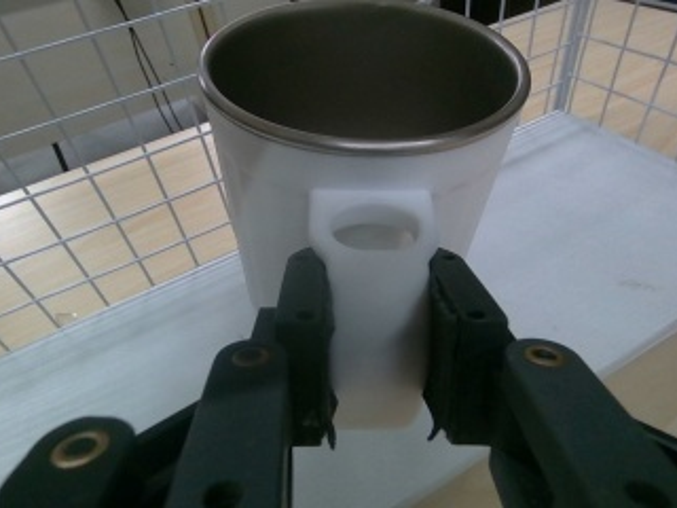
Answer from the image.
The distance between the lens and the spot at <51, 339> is 0.22 metres.
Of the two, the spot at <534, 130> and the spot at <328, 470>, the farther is the spot at <534, 130>.
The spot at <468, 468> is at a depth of 0.17 metres.
